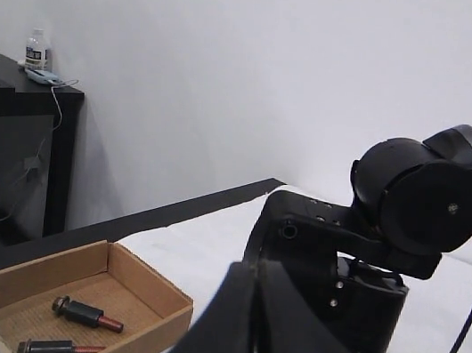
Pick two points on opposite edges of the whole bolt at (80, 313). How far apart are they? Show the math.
Physical span ≈ 7.6 cm
Edge pixels: (53, 302), (122, 330)
Span in the image = √((122 − 53)² + (330 − 302)²) = 74 px
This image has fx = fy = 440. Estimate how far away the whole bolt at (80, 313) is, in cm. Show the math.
Depth = focal length × physical span ÷ span in the image = 440 × 7.6 ÷ 74 = 45.2 cm
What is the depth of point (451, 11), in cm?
71.5
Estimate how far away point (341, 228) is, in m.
0.260
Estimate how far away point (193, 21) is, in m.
1.064
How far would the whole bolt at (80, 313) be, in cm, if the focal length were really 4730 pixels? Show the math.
Depth = focal length × physical span ÷ span in the image = 4730 × 7.6 ÷ 74 = 485.8 cm
